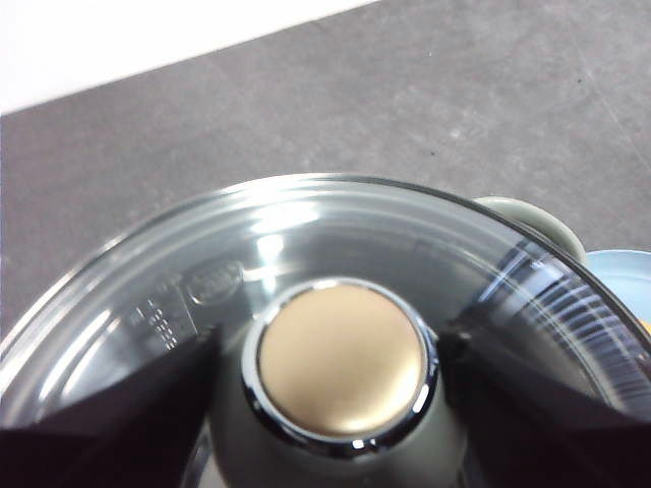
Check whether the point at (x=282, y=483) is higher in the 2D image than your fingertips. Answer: No.
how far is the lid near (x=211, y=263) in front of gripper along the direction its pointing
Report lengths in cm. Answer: Around 8.8 cm to go.
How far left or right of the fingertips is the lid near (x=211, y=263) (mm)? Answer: Estimate: 56 mm left.
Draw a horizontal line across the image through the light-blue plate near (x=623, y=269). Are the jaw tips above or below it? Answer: In the image, the jaw tips are below the light-blue plate near (x=623, y=269).
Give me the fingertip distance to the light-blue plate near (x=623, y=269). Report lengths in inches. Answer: Around 11.9 in to the light-blue plate near (x=623, y=269).
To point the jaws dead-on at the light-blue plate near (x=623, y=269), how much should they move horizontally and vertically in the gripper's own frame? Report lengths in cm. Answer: You'd move 21.1 cm right and 6.6 cm down.
